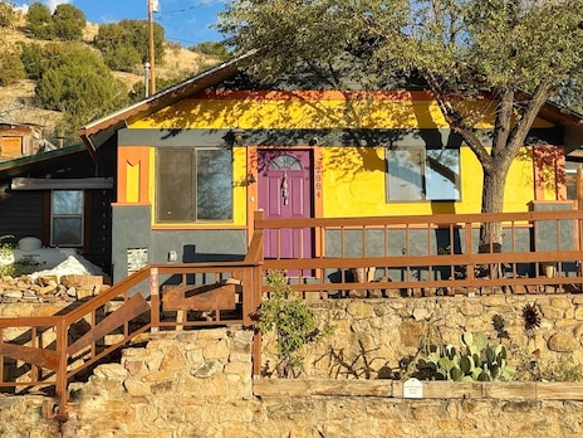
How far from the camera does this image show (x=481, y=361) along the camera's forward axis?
8.29 metres

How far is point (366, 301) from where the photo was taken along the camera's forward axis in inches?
360

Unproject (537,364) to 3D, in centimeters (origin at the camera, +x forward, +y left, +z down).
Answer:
(878, -301, 178)

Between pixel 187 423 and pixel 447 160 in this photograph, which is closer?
pixel 187 423

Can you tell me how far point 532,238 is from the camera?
43.1 feet

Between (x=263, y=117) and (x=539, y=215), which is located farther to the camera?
(x=263, y=117)

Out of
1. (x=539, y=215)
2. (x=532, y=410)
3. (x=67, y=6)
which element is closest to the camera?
(x=532, y=410)

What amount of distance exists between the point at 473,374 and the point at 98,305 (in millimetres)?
4228

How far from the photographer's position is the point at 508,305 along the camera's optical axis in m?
9.08

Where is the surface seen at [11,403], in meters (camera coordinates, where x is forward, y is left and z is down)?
(7.70, 2.94, 1.93)

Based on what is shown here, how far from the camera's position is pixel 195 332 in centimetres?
800

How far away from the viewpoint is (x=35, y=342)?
8.87 metres

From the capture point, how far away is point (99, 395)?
7.70m

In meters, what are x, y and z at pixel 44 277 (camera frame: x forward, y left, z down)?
(11.43, 3.86, 0.91)

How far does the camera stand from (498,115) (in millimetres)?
12420

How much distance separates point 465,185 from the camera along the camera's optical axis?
13416 mm

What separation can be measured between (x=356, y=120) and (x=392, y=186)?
55.6 inches

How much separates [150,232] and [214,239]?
3.78ft

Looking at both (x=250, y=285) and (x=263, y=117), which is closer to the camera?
(x=250, y=285)

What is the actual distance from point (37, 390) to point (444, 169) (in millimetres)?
8062

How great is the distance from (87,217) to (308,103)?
249 inches

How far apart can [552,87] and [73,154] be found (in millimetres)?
10671

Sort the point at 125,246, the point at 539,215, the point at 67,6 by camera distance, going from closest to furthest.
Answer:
the point at 539,215
the point at 125,246
the point at 67,6
